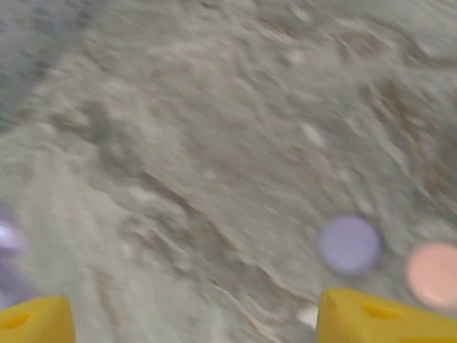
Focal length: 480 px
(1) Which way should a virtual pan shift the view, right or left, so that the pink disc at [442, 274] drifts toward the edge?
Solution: left
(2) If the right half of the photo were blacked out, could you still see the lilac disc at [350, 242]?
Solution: no
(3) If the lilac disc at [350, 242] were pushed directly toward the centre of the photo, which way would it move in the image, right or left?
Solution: left
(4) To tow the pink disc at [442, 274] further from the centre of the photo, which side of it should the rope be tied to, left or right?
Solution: right
